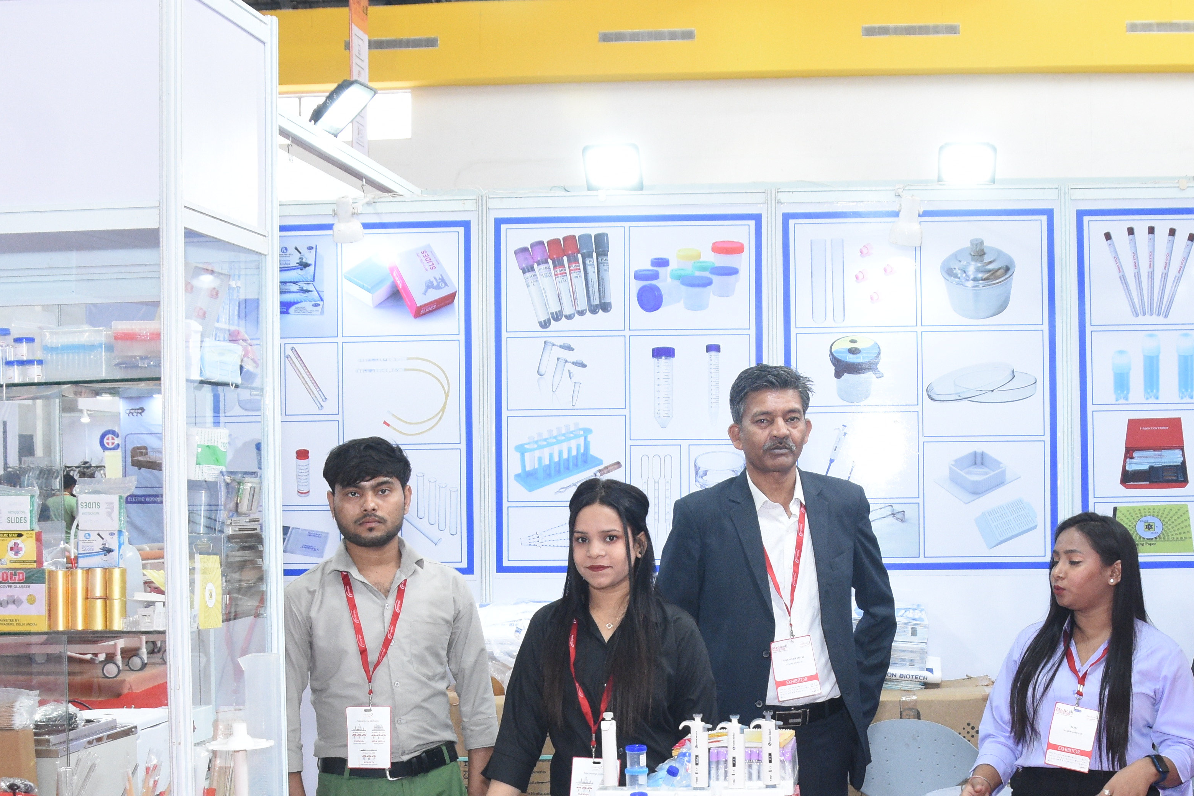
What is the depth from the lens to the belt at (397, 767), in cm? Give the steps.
Edges: (318, 773), (457, 756)
True size parallel to the image plane ~ 31.4 cm
Size in pixels = sqrt((457 - 318)**2 + (773 - 756)**2) = 140 px
Focal length ~ 1720 px
Distance from the camera = focal length * true size / size in pixels = 1720 * 31.4 / 140 = 385.8 cm
